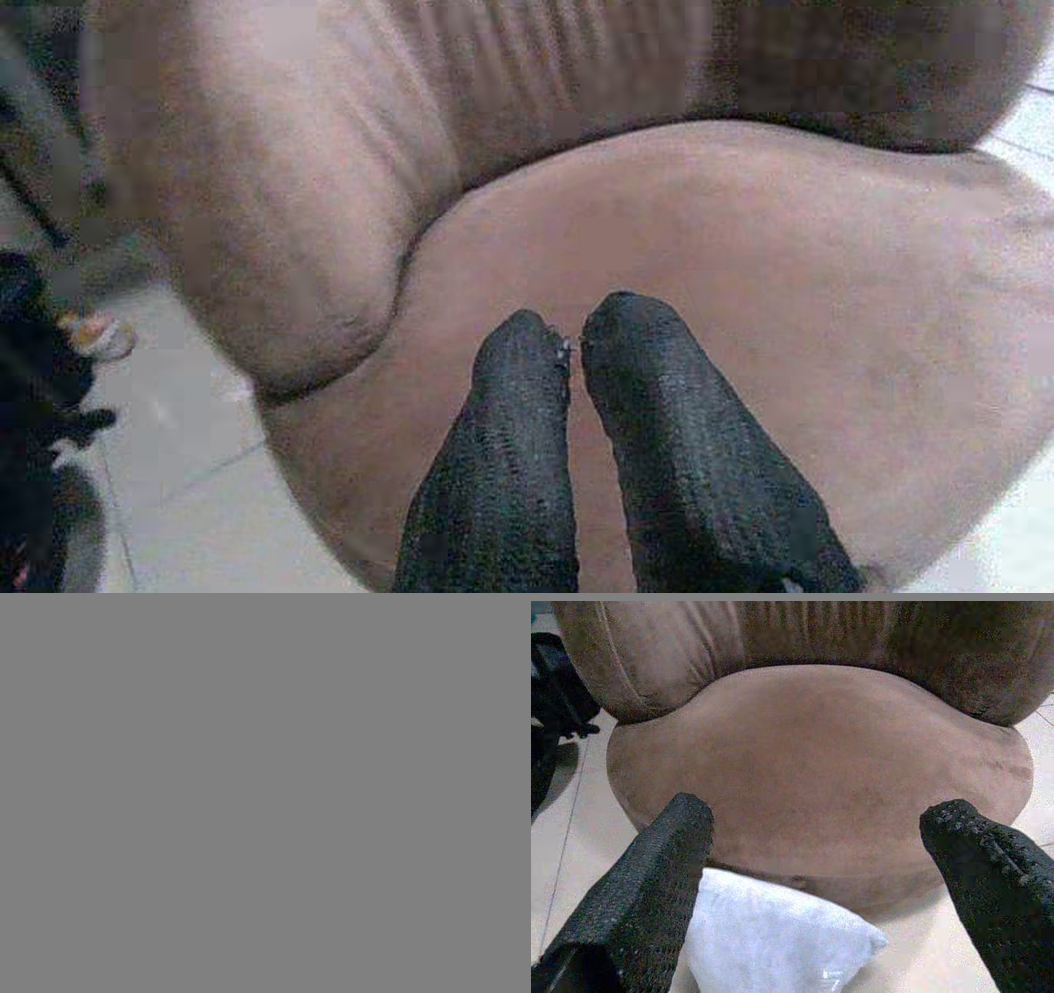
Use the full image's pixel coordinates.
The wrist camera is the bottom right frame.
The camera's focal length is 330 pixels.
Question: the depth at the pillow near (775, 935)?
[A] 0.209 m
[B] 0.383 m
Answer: [B]

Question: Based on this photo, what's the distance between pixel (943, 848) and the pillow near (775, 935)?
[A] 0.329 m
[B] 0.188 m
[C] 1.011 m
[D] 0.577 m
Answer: [A]

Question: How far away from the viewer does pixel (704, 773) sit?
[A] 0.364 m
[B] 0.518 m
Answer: [B]

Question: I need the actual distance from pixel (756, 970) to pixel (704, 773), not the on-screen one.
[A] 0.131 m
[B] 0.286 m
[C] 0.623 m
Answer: [B]

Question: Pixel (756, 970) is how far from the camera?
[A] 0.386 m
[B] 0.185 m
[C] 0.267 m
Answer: [A]

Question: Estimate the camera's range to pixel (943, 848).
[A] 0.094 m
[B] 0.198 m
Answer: [A]

